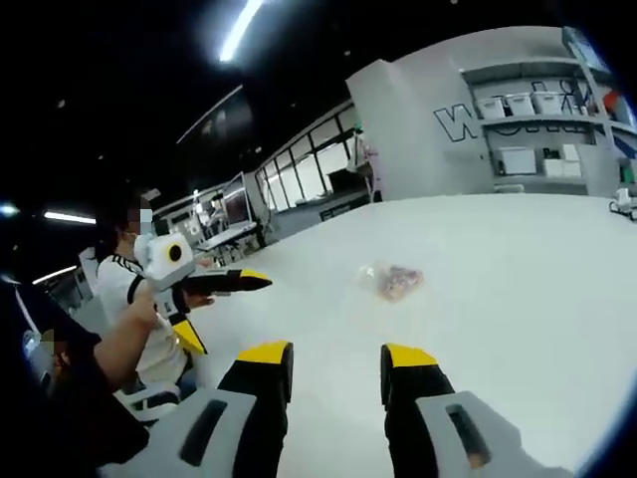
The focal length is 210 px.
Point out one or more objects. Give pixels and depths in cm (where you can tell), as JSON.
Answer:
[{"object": "bag", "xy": [391, 281], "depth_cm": 37.1}, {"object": "seated person", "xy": [124, 284]}]

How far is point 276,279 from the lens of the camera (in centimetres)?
55.0

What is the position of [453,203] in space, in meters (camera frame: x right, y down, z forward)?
(0.553, -0.201, 0.816)

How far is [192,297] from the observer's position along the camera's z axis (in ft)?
0.90

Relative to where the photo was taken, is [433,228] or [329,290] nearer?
[329,290]

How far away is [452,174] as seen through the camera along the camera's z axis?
2250 millimetres

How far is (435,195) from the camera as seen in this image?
2474 mm

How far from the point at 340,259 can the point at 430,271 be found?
0.26 m

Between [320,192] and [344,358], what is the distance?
15.069 feet

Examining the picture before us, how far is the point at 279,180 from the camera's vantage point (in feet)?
17.32

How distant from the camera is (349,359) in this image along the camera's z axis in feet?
0.72

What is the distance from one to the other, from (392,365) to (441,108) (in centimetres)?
306.4

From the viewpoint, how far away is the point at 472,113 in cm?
180.2

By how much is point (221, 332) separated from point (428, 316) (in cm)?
36.4

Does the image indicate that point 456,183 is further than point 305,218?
No

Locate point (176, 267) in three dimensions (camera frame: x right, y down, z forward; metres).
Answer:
(-0.209, 0.026, 0.227)

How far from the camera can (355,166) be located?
8.962 ft

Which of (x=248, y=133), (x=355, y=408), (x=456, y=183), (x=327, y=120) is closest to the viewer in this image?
(x=355, y=408)
